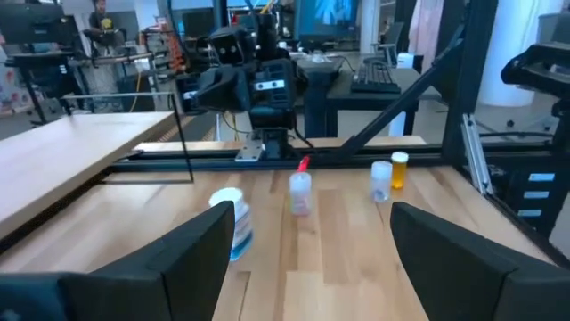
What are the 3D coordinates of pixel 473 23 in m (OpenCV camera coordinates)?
(0.302, -0.226, 0.463)

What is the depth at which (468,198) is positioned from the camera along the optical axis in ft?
1.54

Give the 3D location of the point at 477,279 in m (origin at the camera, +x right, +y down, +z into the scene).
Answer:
(0.043, 0.026, 0.064)

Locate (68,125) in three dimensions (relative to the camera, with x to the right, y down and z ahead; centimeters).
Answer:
(-35.1, -6.0, 45.7)

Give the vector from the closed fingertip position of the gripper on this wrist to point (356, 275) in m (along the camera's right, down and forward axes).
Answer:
(0.071, 0.113, 0.227)

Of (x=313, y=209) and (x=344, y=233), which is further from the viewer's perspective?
(x=313, y=209)

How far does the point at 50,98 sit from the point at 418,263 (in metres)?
4.63

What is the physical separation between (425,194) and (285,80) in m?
0.30

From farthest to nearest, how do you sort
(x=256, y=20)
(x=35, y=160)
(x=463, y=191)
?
(x=463, y=191) > (x=256, y=20) > (x=35, y=160)

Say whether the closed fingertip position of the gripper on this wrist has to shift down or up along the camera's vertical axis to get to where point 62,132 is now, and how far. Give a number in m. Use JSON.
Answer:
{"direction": "up", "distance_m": 0.064}

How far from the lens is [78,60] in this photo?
3586mm

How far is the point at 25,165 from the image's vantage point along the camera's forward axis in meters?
0.31

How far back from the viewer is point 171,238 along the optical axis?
7.4cm

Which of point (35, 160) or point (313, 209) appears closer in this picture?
point (35, 160)

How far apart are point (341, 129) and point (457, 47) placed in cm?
59.6

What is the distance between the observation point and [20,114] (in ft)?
11.41

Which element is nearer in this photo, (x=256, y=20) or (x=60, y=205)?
(x=256, y=20)

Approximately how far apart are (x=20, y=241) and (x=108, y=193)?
144mm

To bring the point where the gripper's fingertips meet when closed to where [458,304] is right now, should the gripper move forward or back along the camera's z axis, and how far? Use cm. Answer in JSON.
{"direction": "back", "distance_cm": 3.9}

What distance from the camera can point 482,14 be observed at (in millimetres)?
457

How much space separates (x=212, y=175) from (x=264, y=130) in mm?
140

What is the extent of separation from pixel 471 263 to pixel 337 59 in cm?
119.1

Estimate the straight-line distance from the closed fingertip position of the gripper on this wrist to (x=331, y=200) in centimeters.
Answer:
38.6

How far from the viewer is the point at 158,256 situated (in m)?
0.07

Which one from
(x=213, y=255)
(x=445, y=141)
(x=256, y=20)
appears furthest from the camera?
(x=445, y=141)

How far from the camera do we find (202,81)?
395mm

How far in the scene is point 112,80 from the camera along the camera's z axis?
384.1 cm
